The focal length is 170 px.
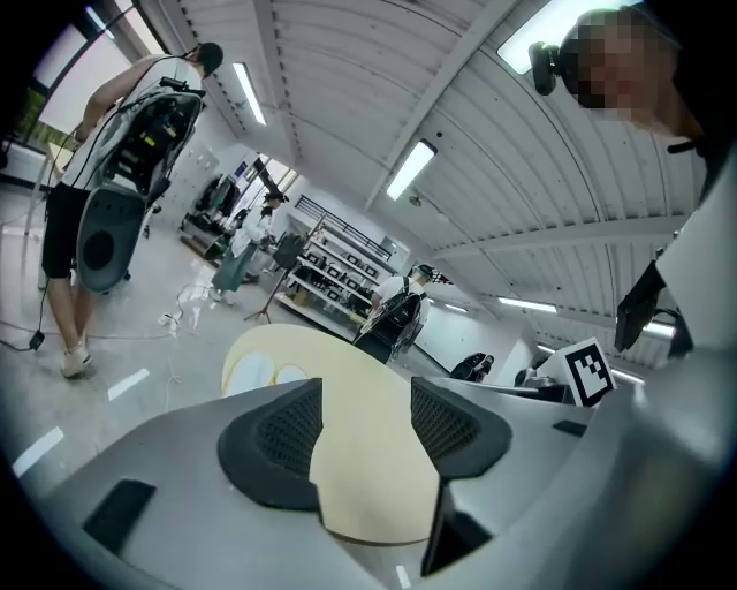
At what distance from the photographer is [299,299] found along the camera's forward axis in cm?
308.6

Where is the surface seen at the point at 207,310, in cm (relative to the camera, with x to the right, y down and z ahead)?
(-178.0, 17.0, 150.1)

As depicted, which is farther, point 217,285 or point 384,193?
point 384,193

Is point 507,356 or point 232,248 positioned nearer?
point 232,248

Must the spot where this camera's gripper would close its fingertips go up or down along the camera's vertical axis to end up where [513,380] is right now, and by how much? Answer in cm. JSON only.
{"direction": "down", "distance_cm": 231.8}

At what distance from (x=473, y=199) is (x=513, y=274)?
5.675 feet

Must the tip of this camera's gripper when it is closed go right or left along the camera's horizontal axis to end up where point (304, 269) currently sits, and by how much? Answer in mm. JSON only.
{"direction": "left", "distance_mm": 1254}

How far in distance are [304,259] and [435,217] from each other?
246.5 centimetres

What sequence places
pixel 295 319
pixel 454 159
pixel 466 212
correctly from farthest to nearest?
pixel 295 319
pixel 466 212
pixel 454 159

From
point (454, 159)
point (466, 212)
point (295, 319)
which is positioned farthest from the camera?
point (295, 319)

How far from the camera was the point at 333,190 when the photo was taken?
10.866 feet

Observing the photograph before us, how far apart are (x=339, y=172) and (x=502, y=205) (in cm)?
282.3

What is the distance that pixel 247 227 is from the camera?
165.9 centimetres

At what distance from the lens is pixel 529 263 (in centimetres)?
210.2

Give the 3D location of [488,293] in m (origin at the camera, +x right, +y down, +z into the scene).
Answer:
(3.108, -0.049, 3.986)

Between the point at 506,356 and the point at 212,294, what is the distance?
613.4cm

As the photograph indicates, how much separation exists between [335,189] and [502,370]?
592.9cm

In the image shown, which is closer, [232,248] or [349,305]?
[232,248]

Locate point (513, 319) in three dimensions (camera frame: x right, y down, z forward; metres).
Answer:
(3.993, 0.685, 3.983)

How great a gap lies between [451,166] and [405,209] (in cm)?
143.0

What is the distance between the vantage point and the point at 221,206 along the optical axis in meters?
3.25

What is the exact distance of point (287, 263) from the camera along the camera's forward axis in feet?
6.46

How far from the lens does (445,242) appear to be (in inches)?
129.81

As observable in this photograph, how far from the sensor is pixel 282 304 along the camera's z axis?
10.271 feet

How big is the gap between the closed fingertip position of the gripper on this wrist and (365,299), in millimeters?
3222

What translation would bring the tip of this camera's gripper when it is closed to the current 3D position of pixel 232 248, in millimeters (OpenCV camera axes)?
(-1563, -586, 1521)

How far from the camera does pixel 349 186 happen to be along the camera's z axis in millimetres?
3210
